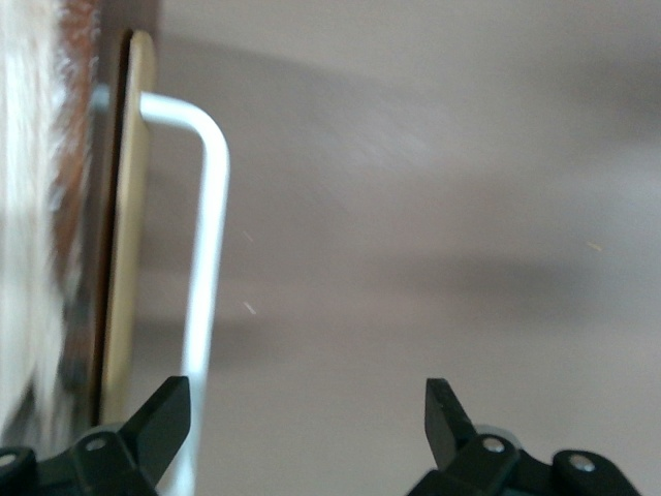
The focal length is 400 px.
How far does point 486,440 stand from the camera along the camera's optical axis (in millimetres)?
109

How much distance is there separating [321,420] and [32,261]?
261 mm

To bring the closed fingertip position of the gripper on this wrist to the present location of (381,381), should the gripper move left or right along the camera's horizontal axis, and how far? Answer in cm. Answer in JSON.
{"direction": "right", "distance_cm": 5.1}

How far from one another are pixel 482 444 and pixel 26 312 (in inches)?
5.81

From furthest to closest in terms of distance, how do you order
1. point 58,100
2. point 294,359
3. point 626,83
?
point 626,83 > point 294,359 > point 58,100

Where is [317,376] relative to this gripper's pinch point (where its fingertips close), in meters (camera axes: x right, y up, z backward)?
(-0.003, -0.039, -0.163)

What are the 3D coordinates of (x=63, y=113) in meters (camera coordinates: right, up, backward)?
(-0.086, 0.044, -0.127)

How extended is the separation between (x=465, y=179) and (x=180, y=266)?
23.6cm

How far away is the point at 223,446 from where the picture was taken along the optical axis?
12.55 inches

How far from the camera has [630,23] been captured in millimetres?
346

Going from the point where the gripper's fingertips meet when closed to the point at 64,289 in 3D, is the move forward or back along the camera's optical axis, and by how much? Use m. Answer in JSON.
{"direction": "back", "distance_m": 0.028}

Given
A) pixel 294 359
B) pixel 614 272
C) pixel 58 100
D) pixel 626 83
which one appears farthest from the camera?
pixel 614 272

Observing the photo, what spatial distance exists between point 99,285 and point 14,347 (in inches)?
1.30

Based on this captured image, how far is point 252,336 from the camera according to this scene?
31.1cm

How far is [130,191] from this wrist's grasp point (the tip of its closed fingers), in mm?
117

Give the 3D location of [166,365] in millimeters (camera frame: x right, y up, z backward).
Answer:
(-126, -85, -300)

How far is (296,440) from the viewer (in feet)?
1.088

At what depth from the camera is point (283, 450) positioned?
1.083ft

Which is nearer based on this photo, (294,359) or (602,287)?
(294,359)

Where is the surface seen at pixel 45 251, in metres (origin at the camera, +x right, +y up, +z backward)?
(-0.095, 0.000, -0.131)

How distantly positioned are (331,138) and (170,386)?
0.217 m

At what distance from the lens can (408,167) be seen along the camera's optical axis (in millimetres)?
320

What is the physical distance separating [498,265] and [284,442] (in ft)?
0.777

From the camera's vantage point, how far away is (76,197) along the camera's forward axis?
13.3 cm

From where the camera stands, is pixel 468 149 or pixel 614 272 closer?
pixel 468 149

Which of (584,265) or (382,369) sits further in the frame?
(584,265)

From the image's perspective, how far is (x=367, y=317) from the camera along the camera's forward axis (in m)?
0.330
